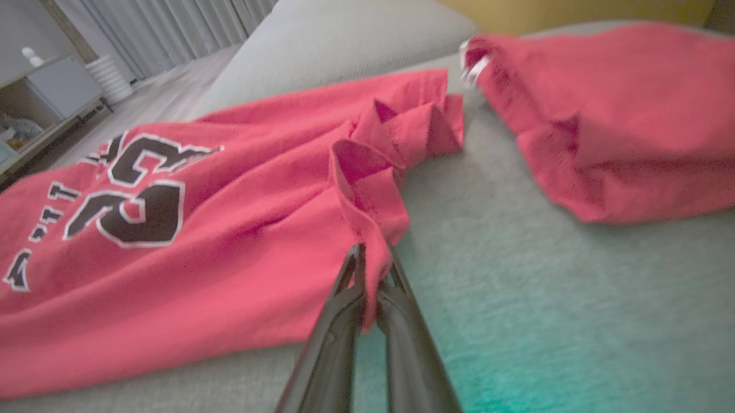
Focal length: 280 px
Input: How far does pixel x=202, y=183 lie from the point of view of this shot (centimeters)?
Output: 15.6 centimetres
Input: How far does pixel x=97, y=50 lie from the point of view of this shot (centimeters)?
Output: 243.7 centimetres
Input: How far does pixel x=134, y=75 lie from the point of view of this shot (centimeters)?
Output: 303.0 centimetres
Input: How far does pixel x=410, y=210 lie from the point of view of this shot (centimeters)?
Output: 13.8 centimetres
